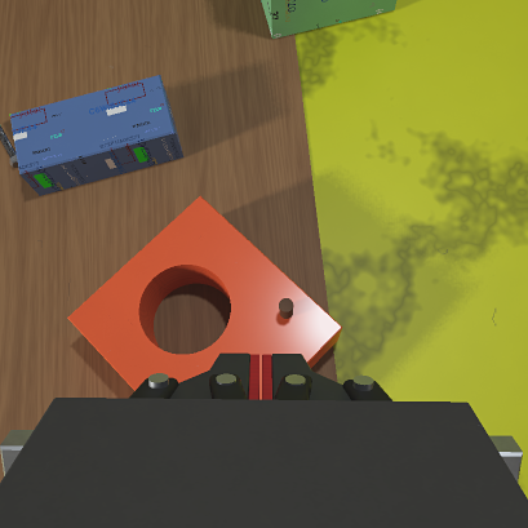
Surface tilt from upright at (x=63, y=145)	90 deg
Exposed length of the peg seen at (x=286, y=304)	1.2 cm
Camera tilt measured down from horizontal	71 deg
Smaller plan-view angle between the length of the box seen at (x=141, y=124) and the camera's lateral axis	15 deg
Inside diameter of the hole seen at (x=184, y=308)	4.1 cm
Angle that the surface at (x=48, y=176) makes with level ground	90 deg
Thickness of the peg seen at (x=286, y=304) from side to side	0.6 cm
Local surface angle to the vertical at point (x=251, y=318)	90 deg
